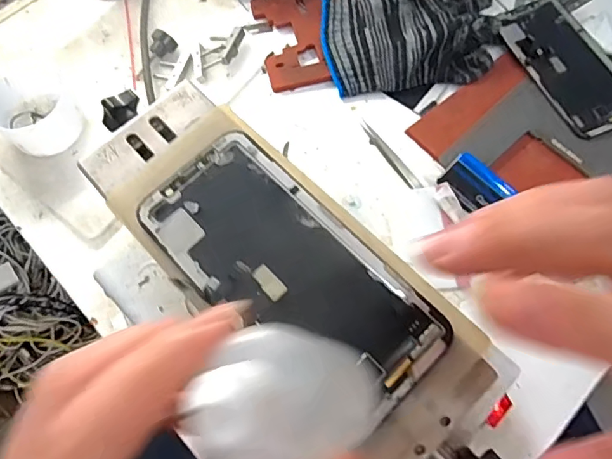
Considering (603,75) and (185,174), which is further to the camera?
(603,75)

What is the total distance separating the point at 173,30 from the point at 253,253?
314 millimetres

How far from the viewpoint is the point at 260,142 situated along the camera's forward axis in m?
0.245

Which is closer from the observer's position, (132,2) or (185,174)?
(185,174)

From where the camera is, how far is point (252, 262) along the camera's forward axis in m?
0.225

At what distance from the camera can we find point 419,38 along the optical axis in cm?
42.7

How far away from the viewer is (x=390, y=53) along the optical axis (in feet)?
1.396

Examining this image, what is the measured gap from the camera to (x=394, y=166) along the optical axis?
0.413 meters

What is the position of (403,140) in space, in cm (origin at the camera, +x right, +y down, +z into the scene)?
(8.0, -7.6, 42.2)

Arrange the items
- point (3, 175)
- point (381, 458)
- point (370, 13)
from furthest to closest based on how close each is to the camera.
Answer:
point (370, 13) > point (3, 175) > point (381, 458)

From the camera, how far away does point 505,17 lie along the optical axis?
17.93 inches

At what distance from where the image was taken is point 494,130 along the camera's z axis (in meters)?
0.420

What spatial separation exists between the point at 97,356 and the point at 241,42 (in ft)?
1.236

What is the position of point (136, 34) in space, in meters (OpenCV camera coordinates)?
(-0.160, -0.184, 0.444)

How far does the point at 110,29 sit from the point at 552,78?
1.309 ft

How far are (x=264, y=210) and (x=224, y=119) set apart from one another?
0.056m

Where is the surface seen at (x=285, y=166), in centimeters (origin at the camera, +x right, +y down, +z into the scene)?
(-1.1, -3.2, 24.1)

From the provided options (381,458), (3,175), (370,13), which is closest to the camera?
(381,458)

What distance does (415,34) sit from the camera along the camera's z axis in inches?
16.96

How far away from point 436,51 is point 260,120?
0.161 m

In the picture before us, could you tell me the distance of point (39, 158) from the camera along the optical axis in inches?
15.62

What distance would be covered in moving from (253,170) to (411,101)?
24.3 cm
